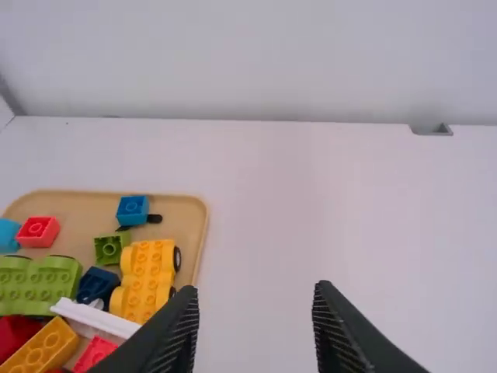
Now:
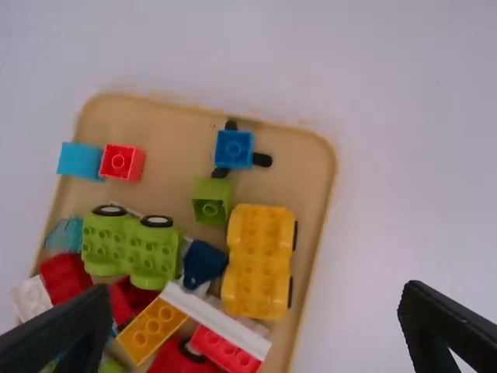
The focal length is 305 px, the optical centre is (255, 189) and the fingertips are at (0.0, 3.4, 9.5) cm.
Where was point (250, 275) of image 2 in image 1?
[139, 291]
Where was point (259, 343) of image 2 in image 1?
[133, 327]
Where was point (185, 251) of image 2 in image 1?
[81, 276]
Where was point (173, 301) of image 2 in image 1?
[62, 311]
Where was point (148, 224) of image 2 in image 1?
[52, 257]
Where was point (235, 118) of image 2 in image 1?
[136, 194]
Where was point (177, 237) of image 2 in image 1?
[77, 267]
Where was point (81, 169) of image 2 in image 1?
out of view
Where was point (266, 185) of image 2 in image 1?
[158, 234]
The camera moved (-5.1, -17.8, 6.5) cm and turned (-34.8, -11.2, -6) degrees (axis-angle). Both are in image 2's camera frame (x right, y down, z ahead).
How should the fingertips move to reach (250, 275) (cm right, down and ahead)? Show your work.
Match in image 1: (139, 291)
Lens distortion: small
Without the rotation = (139, 291) rotated by (34.8, 11.2, 6) degrees = (205, 90)
Disparity in y = 90 - 275 = -185 px
Pixels from centre = 90 - 189 = -99 px
Depth = (focal length * move down - pixels from centre * move ahead) / disparity = (305 * (-17.8) - (-99) * 6.5) / (-185) = (-5429 - (-643.5)) / (-185) = -4785.5 / (-185) = 25.9 cm
Right of the camera = (x - centre x) * depth / focal length = (250 - 255) * 25.9 / 305 = -0.4 cm
Down from the camera = (y - centre y) * depth / focal length = (275 - 189) * 25.9 / 305 = 7.3 cm
From the fingertips = (right, down, depth) - fingertips = (-0.4, 7.3, 25.9) - (0.0, 3.4, 9.5) = (-0.4, 3.9, 16.4) cm
Between the fingers? no
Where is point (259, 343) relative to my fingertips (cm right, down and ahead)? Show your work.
Match in image 1: (133, 327)
Lens distortion: small
Without the rotation = (133, 327) rotated by (34.8, 11.2, 6) degrees = (202, 122)
Disparity in y = 122 - 343 = -221 px
Pixels from centre = 122 - 189 = -67 px
Depth = (focal length * move down - pixels from centre * move ahead) / disparity = (305 * (-17.8) - (-67) * 6.5) / (-221) = (-5429 - (-435.5)) / (-221) = -4993.5 / (-221) = 22.6 cm
Right of the camera: about 0.3 cm
Down from the camera: about 11.6 cm
From the fingertips = (right, down, depth) - fingertips = (0.3, 11.6, 22.6) - (0.0, 3.4, 9.5) = (0.3, 8.2, 13.1) cm
Between the fingers? no
